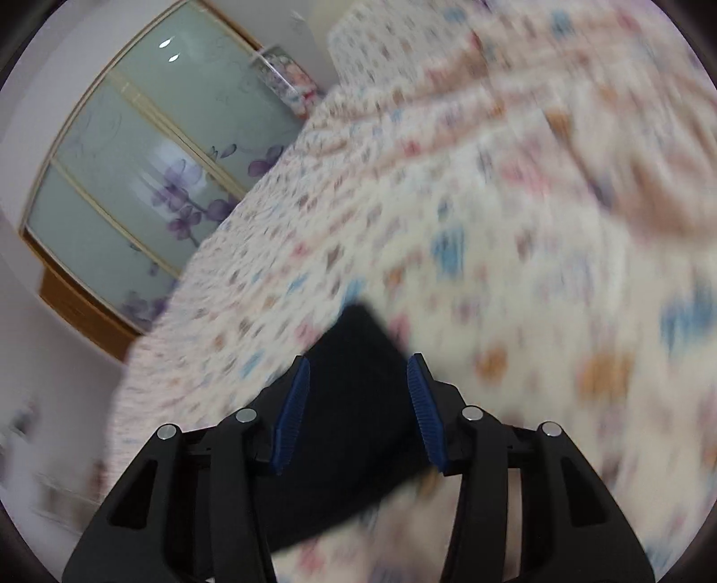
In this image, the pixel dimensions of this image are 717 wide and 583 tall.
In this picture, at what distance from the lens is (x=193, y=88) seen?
1.359 metres

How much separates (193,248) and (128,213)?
0.677 meters

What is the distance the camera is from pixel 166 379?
1.770ft

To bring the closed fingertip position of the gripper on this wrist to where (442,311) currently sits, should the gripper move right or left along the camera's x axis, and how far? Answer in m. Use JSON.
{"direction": "right", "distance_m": 0.058}

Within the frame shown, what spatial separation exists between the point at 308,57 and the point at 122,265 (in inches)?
84.64

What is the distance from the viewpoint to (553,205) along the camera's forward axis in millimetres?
167

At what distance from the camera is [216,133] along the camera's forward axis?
5.324 ft

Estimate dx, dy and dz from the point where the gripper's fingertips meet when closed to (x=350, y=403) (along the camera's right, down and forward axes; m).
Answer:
(-0.008, 0.046, 0.065)

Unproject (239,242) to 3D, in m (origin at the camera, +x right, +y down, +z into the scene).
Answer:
(-0.345, -0.144, 0.735)

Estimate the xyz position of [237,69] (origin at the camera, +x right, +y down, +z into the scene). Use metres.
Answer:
(-0.926, -1.684, 1.427)

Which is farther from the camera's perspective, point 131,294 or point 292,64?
point 131,294

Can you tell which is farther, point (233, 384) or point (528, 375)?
point (233, 384)

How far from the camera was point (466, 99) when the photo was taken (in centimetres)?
29.7

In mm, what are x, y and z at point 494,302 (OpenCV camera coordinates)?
(87, 7, 165)

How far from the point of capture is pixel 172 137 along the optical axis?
1.477 metres

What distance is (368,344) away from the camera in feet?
0.714

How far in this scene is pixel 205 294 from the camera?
70.9 centimetres

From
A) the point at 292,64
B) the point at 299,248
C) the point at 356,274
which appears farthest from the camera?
the point at 292,64

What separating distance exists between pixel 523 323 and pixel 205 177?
223.4 centimetres

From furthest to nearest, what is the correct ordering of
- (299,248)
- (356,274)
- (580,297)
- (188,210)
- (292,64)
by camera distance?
(188,210) > (292,64) > (299,248) > (356,274) > (580,297)

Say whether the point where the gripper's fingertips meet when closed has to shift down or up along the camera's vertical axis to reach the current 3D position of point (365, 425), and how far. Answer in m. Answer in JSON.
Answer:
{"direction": "down", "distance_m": 0.056}

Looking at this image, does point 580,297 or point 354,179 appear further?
point 354,179

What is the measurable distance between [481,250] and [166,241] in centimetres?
235.5

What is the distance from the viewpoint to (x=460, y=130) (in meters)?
0.284

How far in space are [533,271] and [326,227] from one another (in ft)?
0.929

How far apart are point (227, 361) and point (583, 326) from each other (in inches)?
16.54

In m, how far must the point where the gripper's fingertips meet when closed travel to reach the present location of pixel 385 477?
0.084
